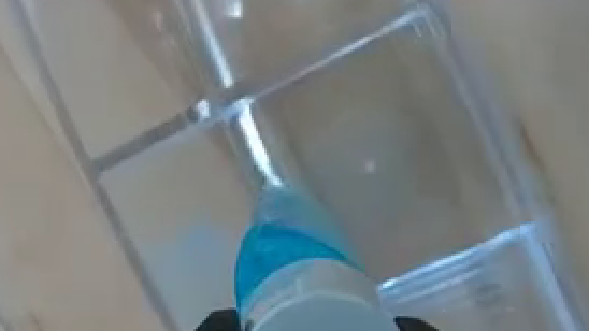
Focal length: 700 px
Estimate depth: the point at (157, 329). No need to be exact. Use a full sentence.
Measured from the camera, the point at (157, 329) is 22 centimetres away.
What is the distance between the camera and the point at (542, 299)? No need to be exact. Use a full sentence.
From where the picture was taken, the point at (542, 299) is about 19 centimetres away.
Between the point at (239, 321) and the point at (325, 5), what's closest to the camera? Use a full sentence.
Of the point at (239, 321) and the point at (325, 5), the shallower in depth is the point at (239, 321).
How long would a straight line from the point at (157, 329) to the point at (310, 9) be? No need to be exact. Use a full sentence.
The straight-line distance between the point at (157, 329) and the point at (310, 9) is 11 centimetres.
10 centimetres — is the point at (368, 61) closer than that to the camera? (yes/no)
No.
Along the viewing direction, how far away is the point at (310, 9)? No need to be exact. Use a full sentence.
The point at (310, 9) is at a depth of 19 centimetres.
